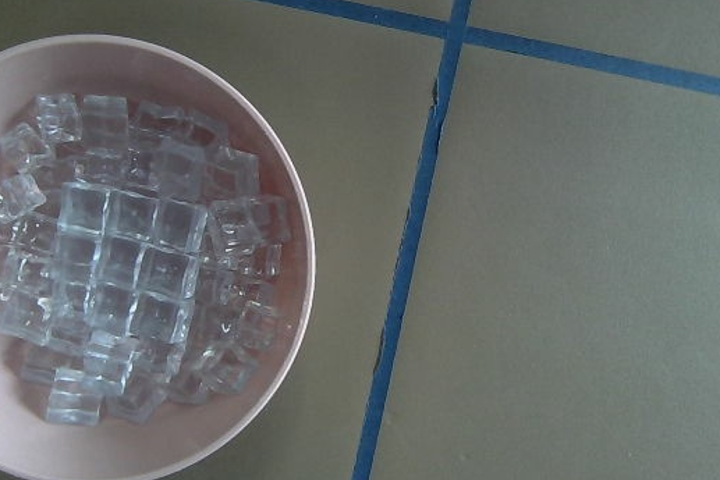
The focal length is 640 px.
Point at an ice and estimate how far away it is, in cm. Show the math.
Location: (20, 145)
Opposite edges: (12, 131), (35, 166)
Span in pixels = √((35 - 12)² + (166 - 131)²) = 42 px
Physical span ≈ 2.1 cm
Depth = focal length × physical span / span in pixels = 640 × 2.1 / 42 = 32.0 cm
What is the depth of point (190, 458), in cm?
29.2
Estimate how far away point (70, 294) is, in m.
0.330
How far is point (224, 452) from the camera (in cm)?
38.0
